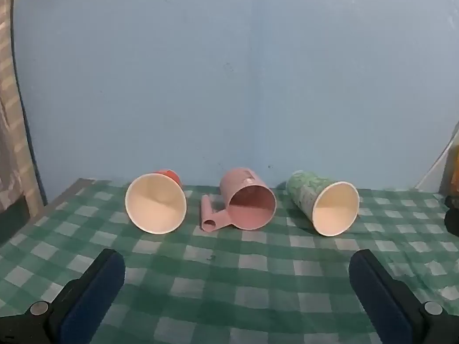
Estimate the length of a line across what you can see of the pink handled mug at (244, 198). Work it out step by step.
Real size: about 12.2 cm
Endpoints: (201, 201), (275, 197)
Size in the image = sqrt((275 - 201)^2 + (201 - 197)^2) = 74 px
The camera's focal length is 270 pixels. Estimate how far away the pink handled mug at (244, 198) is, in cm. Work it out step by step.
Depth = focal length * real size / size in the image = 270 * 12.2 / 74 = 44.5 cm
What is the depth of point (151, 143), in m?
0.51
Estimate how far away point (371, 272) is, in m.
0.09
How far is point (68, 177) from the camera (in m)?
0.54
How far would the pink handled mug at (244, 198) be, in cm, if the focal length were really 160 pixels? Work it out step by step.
Depth = focal length * real size / size in the image = 160 * 12.2 / 74 = 26.4 cm
